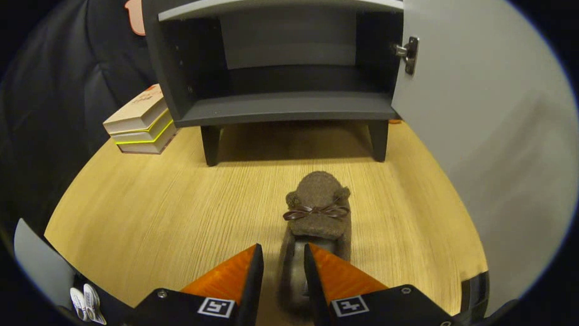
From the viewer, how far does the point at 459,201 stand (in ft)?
0.88

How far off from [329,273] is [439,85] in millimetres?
214

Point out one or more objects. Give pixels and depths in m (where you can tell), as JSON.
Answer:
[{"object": "brown fuzzy shoe", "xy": [318, 206]}, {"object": "dark grey shoe cabinet", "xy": [279, 108], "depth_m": 0.268}]

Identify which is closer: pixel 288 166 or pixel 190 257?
pixel 190 257

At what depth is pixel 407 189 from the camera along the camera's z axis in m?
0.29

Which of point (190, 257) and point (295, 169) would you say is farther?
point (295, 169)

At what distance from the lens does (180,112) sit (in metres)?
0.27

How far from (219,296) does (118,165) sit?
485 mm

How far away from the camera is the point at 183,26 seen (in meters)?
0.22

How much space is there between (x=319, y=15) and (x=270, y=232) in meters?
0.50

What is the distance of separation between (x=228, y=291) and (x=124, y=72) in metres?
0.98

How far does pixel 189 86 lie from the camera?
0.28m

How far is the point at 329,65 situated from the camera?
0.42m

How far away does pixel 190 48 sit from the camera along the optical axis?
26.5 centimetres

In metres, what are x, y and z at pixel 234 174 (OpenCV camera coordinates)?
(-0.090, 0.021, 0.330)

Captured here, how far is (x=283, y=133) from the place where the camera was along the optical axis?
1.308 feet

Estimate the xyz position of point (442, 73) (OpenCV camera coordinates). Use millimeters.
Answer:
(153, -102, 142)

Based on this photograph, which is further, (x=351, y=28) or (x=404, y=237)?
(x=351, y=28)
